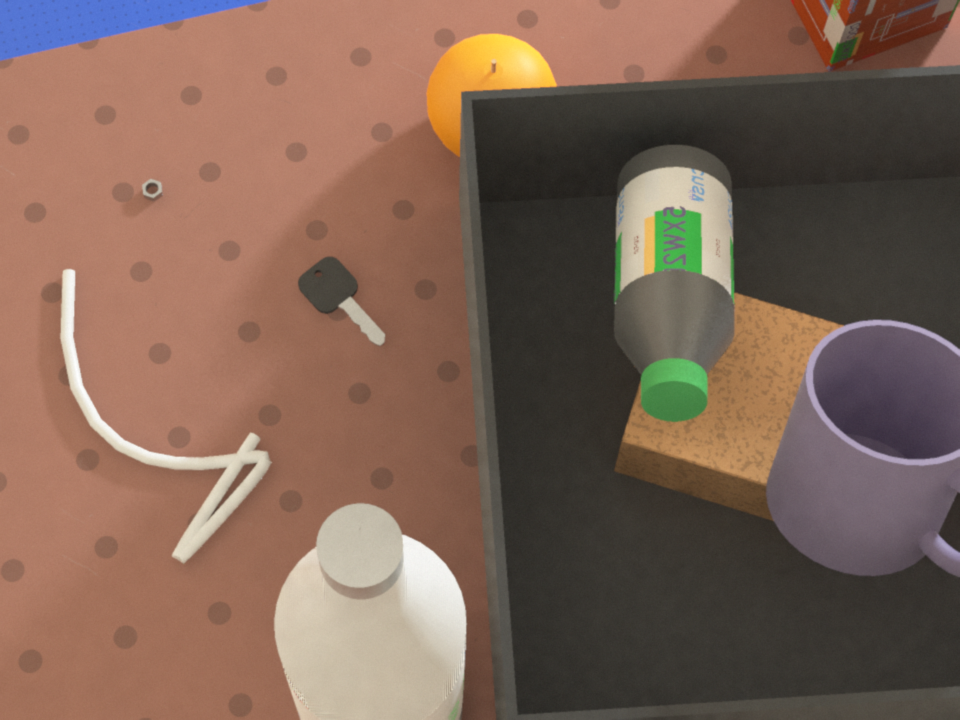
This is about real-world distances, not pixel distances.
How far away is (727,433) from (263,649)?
0.25m

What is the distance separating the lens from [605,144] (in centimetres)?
104.3

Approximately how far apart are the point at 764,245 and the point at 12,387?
1.286 ft

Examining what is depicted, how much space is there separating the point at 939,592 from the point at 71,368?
44.5cm

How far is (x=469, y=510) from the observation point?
3.423 feet

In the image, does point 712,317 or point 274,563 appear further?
point 274,563

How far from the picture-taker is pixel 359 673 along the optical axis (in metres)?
0.80

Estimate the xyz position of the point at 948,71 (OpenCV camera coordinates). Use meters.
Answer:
(0.222, -0.137, 0.998)

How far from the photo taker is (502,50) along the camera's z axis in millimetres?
1065

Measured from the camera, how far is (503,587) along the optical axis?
0.91 m

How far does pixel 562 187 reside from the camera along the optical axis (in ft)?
3.57

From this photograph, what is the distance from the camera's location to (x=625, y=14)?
1.14 meters

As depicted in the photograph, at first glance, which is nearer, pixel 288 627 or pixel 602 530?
pixel 288 627

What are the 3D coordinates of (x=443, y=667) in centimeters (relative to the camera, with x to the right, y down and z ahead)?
(-1.4, 12.0, 82.1)

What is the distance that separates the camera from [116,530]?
1037mm

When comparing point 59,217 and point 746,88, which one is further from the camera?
point 59,217

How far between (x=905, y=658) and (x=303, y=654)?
345 mm
